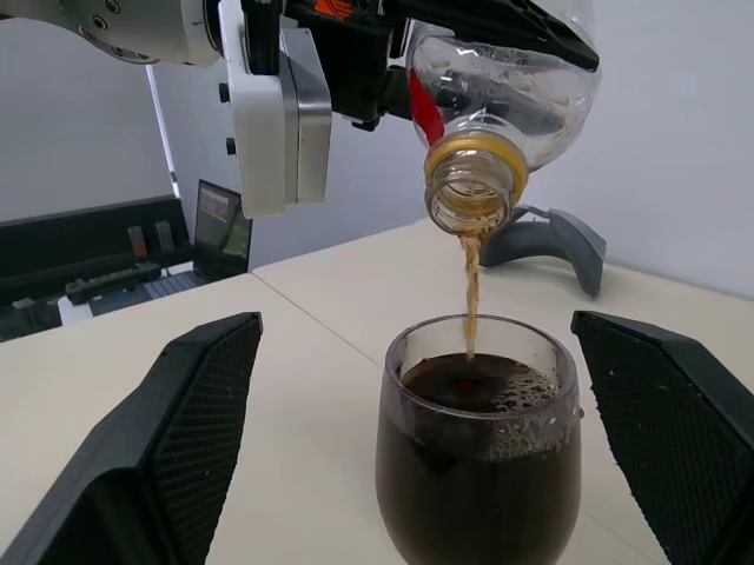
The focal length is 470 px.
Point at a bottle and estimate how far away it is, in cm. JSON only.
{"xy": [498, 111], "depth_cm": 14.4}
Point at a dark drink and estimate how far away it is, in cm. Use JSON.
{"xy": [473, 494], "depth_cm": 13.1}
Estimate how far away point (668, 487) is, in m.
0.070
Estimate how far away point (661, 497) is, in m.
0.072
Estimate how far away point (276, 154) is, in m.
0.127
